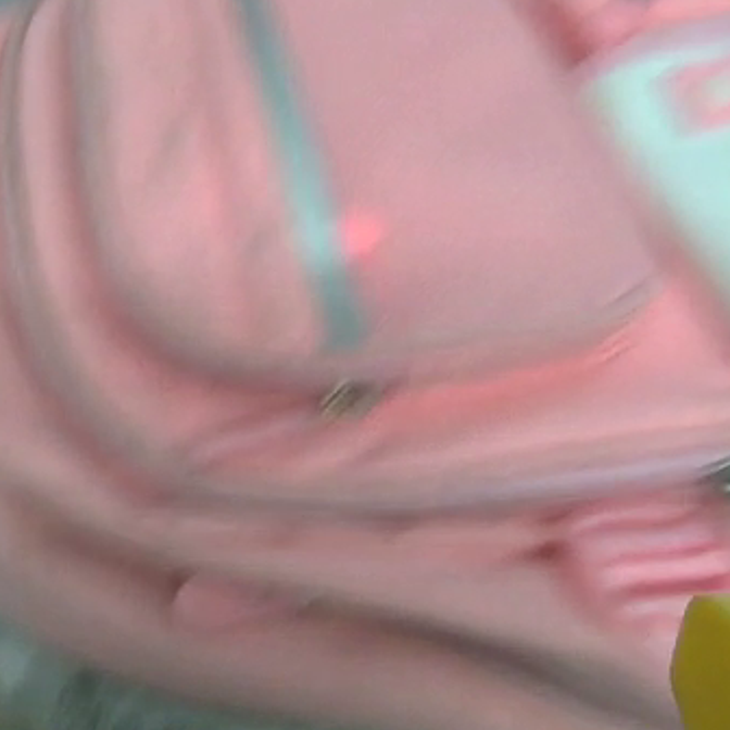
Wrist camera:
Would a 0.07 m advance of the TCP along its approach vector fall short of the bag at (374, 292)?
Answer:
yes
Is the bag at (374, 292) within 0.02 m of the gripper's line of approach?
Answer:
no
